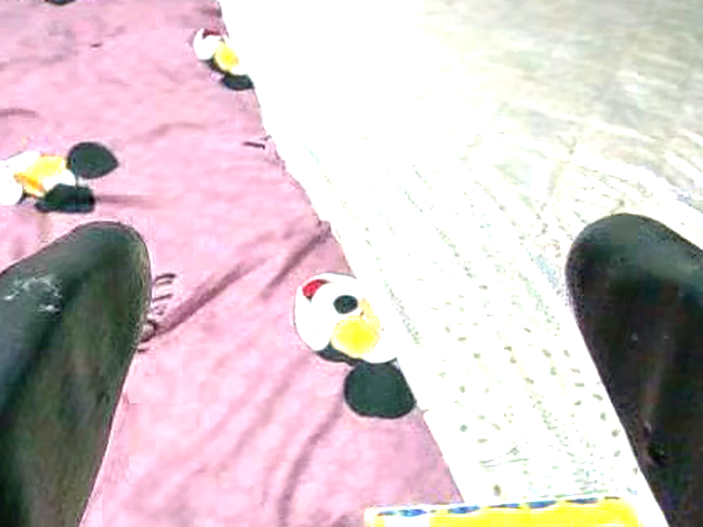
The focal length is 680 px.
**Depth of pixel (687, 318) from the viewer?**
0.074m.

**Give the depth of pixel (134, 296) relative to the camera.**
0.097m.

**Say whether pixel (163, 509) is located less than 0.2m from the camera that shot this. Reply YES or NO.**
NO.

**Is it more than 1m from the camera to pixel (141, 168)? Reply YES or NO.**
NO.

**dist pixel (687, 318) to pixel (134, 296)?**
0.071m.

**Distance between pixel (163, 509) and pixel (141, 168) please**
0.351m.

